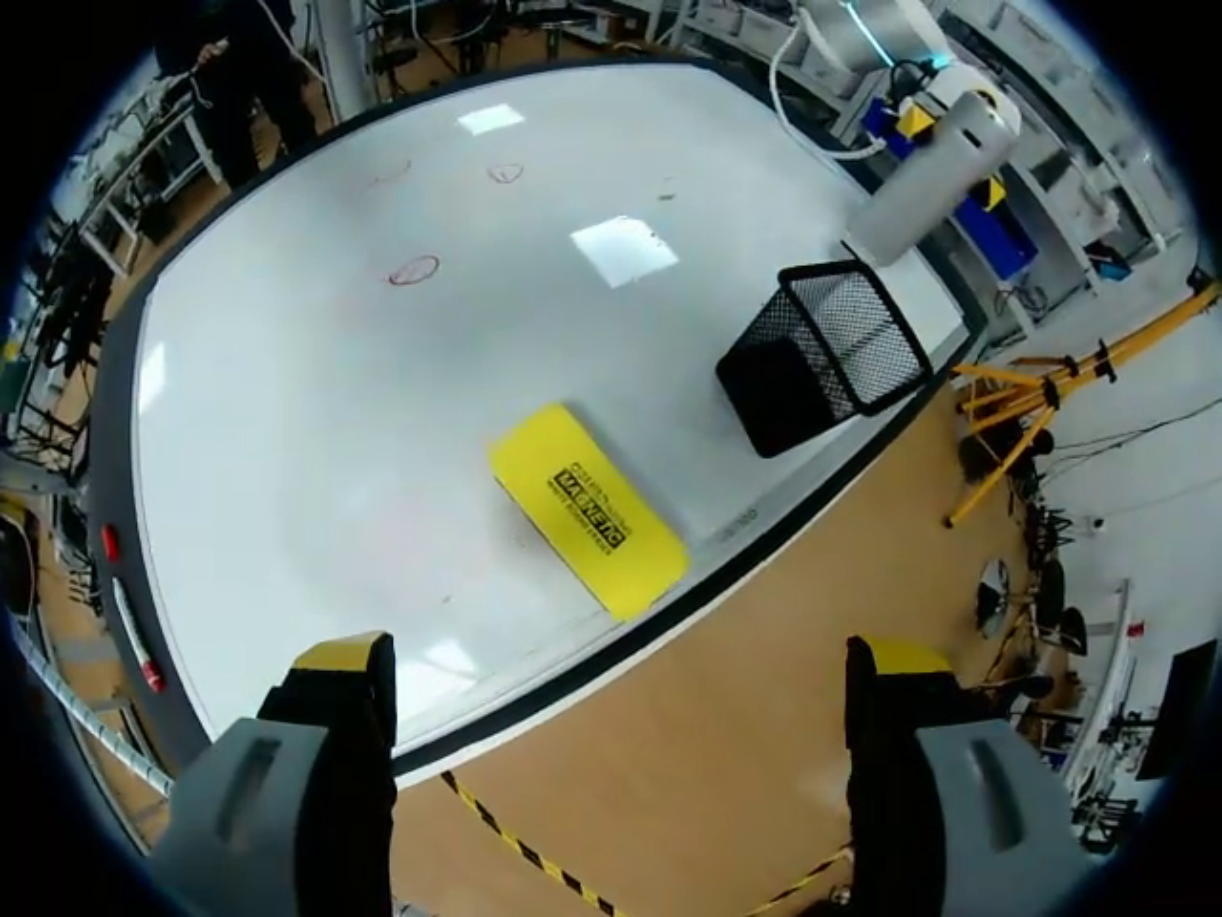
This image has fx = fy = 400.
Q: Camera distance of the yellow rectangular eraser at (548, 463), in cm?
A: 19.8 centimeters.
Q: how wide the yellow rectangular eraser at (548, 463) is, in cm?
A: 4.9 centimeters.
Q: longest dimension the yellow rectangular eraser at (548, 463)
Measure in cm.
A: 11.0 centimeters.
